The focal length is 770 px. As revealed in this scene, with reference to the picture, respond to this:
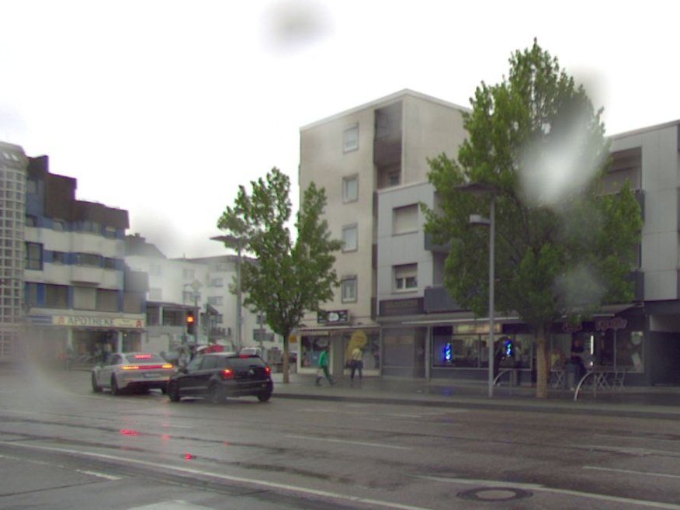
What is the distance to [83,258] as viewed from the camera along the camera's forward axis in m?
76.3

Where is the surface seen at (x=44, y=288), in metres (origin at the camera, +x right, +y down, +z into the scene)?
(-25.55, 3.11, 74.39)

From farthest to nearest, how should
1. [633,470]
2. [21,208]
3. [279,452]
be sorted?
[21,208] → [279,452] → [633,470]

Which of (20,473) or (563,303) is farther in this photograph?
(563,303)

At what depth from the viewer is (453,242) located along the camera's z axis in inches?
922

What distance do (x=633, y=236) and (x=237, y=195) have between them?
1923 centimetres

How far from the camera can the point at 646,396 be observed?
84.4 feet

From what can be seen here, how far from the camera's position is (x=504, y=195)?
75.8 ft

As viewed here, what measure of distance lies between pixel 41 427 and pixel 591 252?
613 inches

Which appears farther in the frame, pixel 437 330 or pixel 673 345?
pixel 437 330

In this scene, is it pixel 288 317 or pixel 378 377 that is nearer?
pixel 288 317

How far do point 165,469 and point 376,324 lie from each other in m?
28.3

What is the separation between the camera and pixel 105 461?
451 inches

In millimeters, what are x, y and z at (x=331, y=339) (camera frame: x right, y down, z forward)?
(-377, 4693, 44603)

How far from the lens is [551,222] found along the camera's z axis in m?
22.7

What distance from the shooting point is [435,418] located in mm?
18252

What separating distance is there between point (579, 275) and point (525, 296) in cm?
200

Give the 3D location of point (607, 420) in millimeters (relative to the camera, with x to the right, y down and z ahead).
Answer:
(5670, 3391, 15629)

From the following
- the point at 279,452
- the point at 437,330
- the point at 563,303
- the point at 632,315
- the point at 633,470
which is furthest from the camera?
the point at 437,330

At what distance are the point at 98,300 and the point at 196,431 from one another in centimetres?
6494

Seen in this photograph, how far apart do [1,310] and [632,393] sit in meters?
57.4

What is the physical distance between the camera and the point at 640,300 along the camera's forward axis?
2596 centimetres

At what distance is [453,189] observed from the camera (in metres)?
23.6
